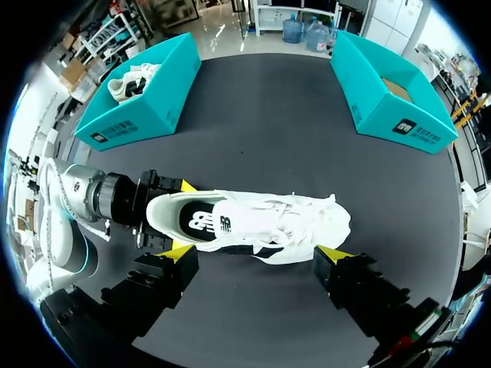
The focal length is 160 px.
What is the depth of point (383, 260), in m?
0.23
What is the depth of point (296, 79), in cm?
34.7
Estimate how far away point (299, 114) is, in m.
0.32
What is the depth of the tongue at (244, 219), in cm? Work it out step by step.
Real size ≈ 7.5 cm
Edge pixels: (212, 218), (275, 221)
Size in pixels = √((275 − 212)² + (221 − 218)²) = 63 px
Distance = focal length × real size / size in pixels = 160 × 7.5 / 63 = 19.0 cm
